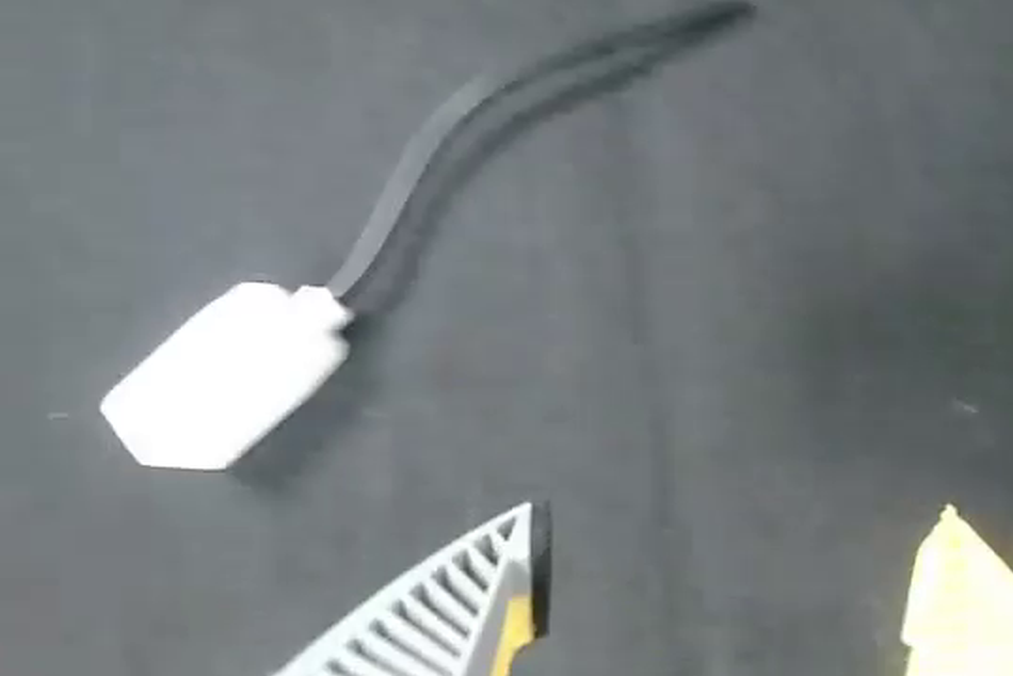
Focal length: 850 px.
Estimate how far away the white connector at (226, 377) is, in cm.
21.5
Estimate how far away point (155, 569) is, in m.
0.22
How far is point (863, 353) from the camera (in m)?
0.19
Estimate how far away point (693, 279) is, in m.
0.20
